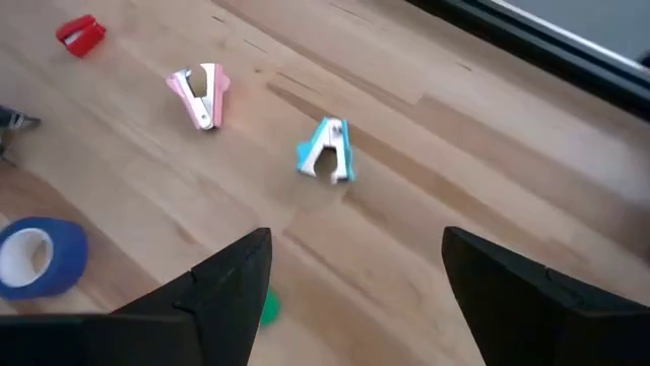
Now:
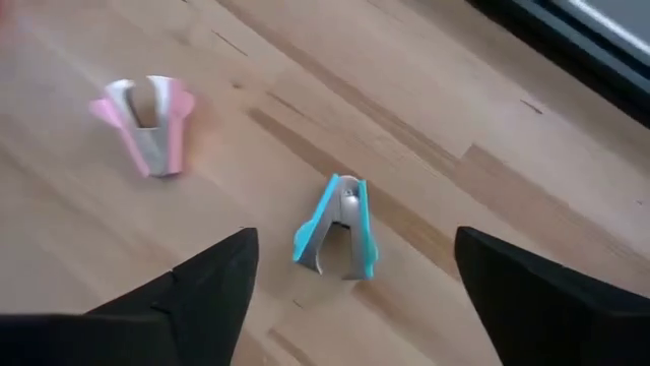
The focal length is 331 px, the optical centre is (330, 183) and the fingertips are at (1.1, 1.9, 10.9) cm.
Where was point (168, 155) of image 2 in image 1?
[213, 114]
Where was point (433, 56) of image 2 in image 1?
[392, 41]
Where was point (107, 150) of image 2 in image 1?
[169, 117]
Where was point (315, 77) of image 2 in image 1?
[311, 61]
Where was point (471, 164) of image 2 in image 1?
[423, 108]
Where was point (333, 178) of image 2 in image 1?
[323, 120]
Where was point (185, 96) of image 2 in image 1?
[224, 77]
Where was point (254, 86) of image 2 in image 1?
[269, 70]
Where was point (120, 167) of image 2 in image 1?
[180, 127]
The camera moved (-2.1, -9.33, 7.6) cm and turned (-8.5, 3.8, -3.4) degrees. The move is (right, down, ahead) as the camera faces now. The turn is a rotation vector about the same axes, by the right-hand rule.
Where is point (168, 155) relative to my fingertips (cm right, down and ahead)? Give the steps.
Match in image 1: (213, 114)
Lens distortion: small
Corrected for the turn = (213, 114) rotated by (8.5, -3.8, 3.4) degrees = (188, 50)
Parallax in y = 50 − 155 = -105 px
Pixels from centre = 50 − 183 = -133 px
Depth = (focal length × move down − pixels from centre × move ahead) / parallax = (331 × (-9.33) − (-133) × 7.6) / (-105) = (-3088.23 − (-1010.8)) / (-105) = -2077.43 / (-105) = 19.8 cm
Right of the camera = (x − centre x) × depth / focal length = (168 − 330) × 19.8 / 331 = -9.7 cm
Down from the camera = (y − centre y) × depth / focal length = (155 − 183) × 19.8 / 331 = -1.7 cm
From the fingertips = (right, down, depth) − fingertips = (-9.7, -1.7, 19.8) − (1.1, 1.9, 10.9) = (-10.8, -3.6, 8.9) cm
Between the fingers? no
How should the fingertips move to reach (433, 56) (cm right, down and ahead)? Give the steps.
Match in image 1: (392, 41)
Lens distortion: small
Corrected for the turn = (392, 41) rotated by (8.5, -3.8, 3.4) degrees = (384, -16)
Parallax in y = -16 − 56 = -72 px
Pixels from centre = -16 − 183 = -199 px
Depth = (focal length × move down − pixels from centre × move ahead) / parallax = (331 × (-9.33) − (-199) × 7.6) / (-72) = (-3088.23 − (-1512.4)) / (-72) = -1575.83 / (-72) = 21.9 cm
Right of the camera = (x − centre x) × depth / focal length = (433 − 330) × 21.9 / 331 = 6.8 cm
Down from the camera = (y − centre y) × depth / focal length = (56 − 183) × 21.9 / 331 = -8.4 cm
From the fingertips = (right, down, depth) − fingertips = (6.8, -8.4, 21.9) − (1.1, 1.9, 10.9) = (5.7, -10.3, 11.0) cm
Between the fingers? no
